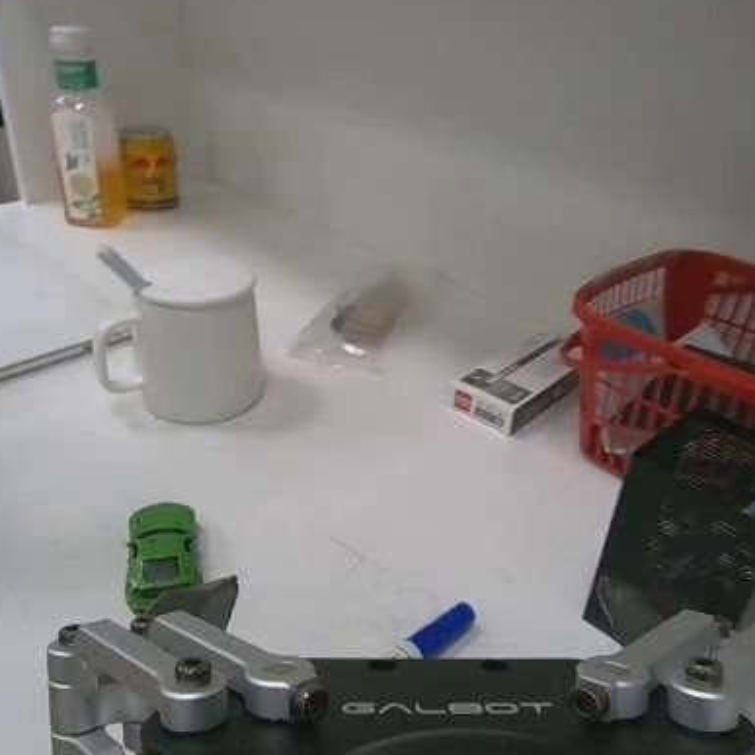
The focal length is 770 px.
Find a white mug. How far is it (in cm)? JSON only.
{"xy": [194, 322], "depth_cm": 50.7}
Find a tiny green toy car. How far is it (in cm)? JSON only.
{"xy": [164, 527], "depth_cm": 42.6}
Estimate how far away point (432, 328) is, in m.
0.700
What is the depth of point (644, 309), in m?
0.565
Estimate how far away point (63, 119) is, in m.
0.804
